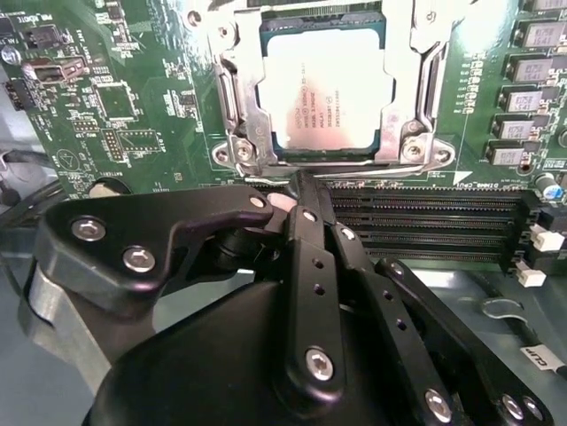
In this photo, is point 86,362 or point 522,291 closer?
point 86,362

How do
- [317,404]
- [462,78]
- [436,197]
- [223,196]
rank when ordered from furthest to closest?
[436,197]
[462,78]
[223,196]
[317,404]

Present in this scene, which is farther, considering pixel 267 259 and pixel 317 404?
pixel 267 259

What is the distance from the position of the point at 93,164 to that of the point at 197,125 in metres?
0.065

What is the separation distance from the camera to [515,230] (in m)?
0.148

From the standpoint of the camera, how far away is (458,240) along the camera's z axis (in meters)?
0.163

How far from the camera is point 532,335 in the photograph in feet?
0.479

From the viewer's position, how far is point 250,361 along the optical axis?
65 mm

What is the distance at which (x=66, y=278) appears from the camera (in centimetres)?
6.6

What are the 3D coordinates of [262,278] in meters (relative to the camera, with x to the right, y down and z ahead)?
(-0.006, 0.021, 0.109)

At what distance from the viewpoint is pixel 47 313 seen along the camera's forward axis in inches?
2.79

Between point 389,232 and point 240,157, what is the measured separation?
0.079 metres

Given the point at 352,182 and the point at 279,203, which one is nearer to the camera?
the point at 279,203

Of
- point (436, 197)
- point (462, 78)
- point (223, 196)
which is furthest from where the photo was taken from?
point (436, 197)

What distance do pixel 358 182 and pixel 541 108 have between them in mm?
72

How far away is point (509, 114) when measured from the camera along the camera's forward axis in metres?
0.128

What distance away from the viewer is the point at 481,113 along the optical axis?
0.430 feet

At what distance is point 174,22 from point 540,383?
7.74 inches

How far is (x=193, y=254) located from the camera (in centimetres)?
9.6

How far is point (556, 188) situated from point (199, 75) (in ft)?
0.485

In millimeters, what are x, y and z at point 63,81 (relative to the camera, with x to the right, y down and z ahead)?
(-89, -53, 141)

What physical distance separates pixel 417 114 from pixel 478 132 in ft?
0.088

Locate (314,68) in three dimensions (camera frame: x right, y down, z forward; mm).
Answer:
(12, -51, 126)
